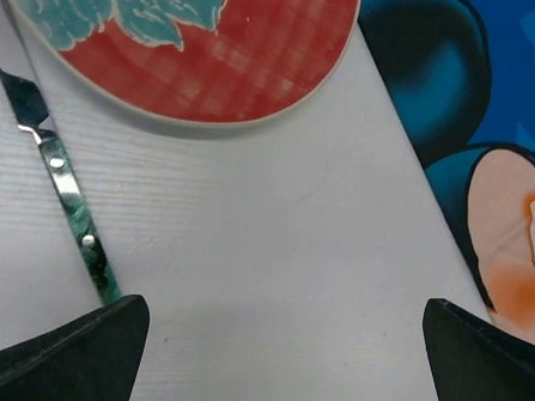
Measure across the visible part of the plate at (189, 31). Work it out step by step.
True span ≈ 17.6 cm
Edges: (47, 40), (345, 40)
Span in pixels = 345 - 47 = 298 px
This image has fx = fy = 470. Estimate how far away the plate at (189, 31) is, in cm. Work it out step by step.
Distance = focal length × true span / span in pixels = 470 × 17.6 / 298 = 27.8 cm
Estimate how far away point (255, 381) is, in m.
0.31
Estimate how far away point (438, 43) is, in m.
0.37
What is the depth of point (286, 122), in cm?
31.6
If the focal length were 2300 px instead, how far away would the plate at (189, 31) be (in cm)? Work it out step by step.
Distance = focal length × true span / span in pixels = 2300 × 17.6 / 298 = 135.8 cm
